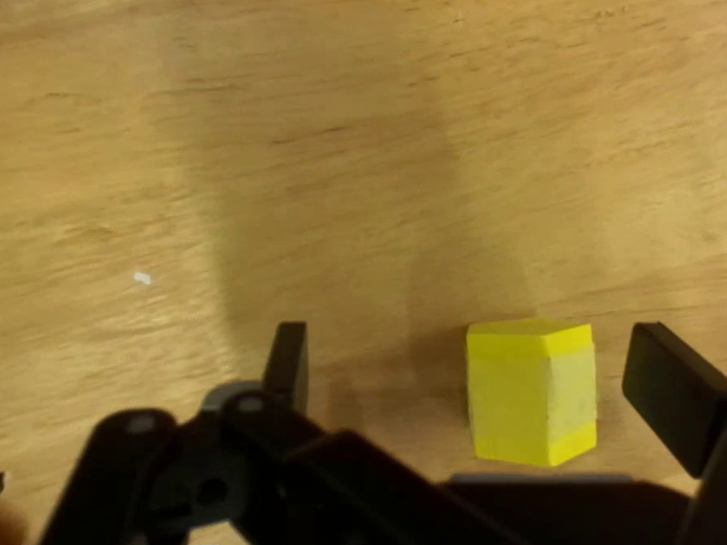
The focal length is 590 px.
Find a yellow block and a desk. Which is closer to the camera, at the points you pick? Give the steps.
Yellow block: pixel (531, 393), depth ≈ 18.0 cm
Desk: pixel (331, 121), depth ≈ 20.0 cm
Compare the depths: 18.0 < 20.0
Closer to the camera: yellow block
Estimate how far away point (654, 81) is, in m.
0.210
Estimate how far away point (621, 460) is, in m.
0.221
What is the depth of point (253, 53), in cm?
19.6
